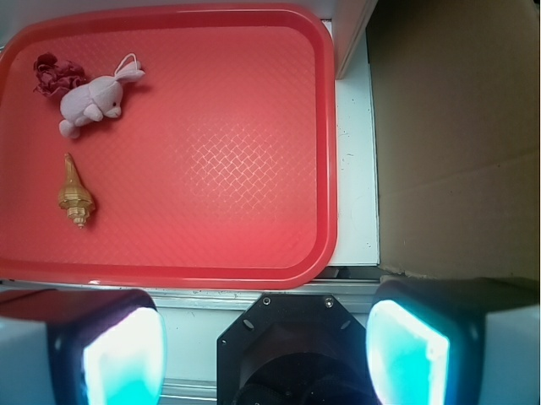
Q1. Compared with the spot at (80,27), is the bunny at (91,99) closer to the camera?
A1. Yes.

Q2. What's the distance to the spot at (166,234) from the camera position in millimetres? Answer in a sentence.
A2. That's 296mm.

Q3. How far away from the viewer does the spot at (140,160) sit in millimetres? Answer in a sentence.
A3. The camera is 302mm from the spot at (140,160).

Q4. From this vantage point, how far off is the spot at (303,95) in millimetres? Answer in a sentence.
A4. It's about 307mm away.

